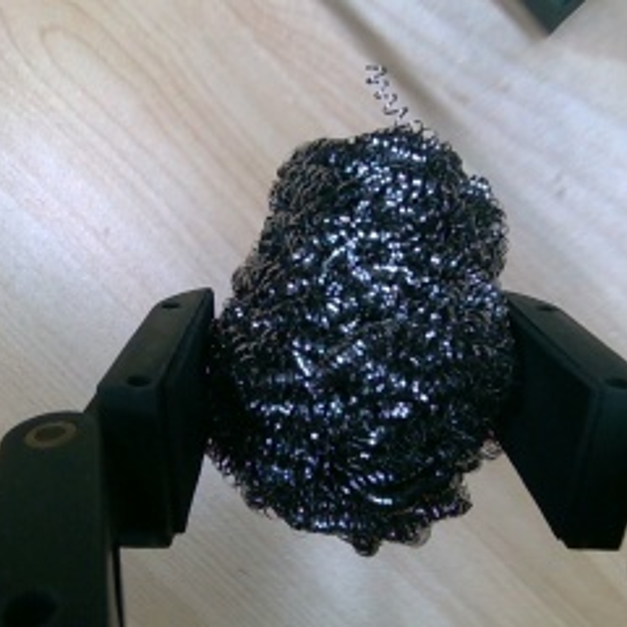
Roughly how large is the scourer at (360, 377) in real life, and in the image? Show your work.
True size ~ 6.2 cm
Endpoints: (357, 549), (366, 134)
Apparent size = sqrt((366 - 357)**2 + (549 - 134)**2) = 415 px
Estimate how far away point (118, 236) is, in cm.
18.4
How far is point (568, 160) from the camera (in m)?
0.176
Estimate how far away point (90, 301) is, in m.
0.186
